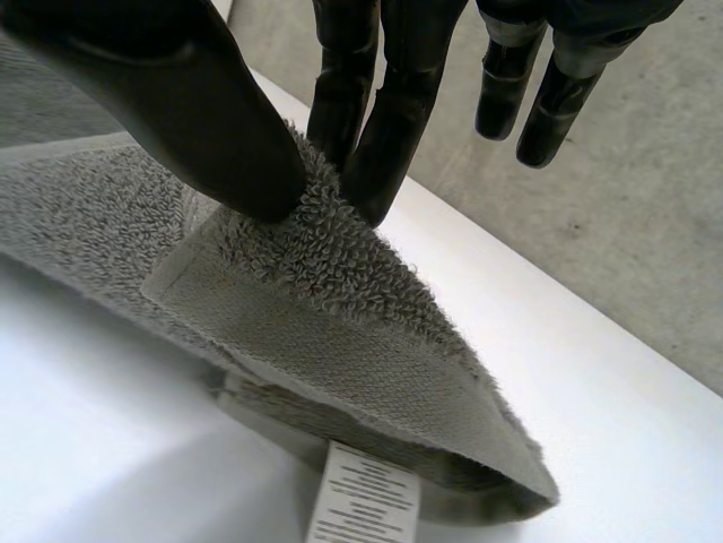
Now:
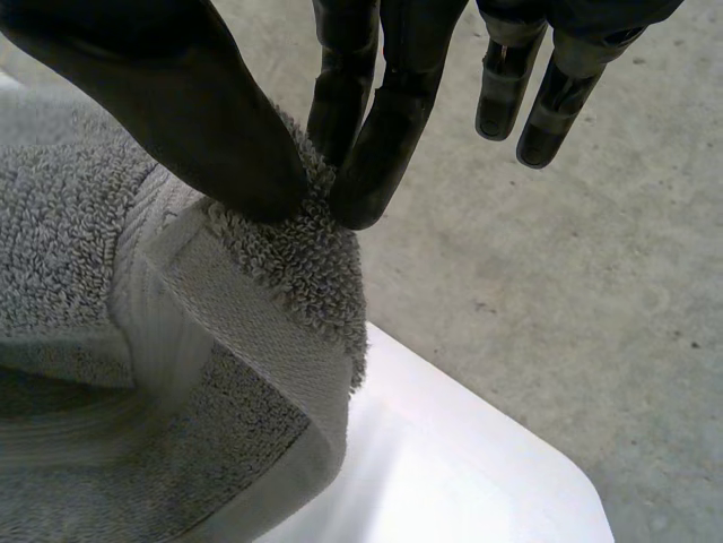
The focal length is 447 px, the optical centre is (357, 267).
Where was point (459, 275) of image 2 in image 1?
[715, 266]
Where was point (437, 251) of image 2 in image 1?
[689, 239]
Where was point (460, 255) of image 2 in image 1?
[720, 244]
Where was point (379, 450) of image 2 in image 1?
[649, 439]
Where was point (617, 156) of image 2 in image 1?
out of view
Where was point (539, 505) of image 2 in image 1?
out of view
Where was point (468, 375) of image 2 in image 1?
[715, 376]
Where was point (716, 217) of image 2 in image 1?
out of view
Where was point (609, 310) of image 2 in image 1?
out of view
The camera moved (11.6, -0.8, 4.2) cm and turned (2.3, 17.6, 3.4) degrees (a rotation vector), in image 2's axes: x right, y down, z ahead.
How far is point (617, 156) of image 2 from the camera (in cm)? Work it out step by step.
In image 1: out of view, so can't triangulate
Estimated depth ~ 52.2 cm
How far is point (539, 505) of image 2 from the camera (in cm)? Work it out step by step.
In image 1: out of view, so can't triangulate
Estimated depth ~ 45.2 cm
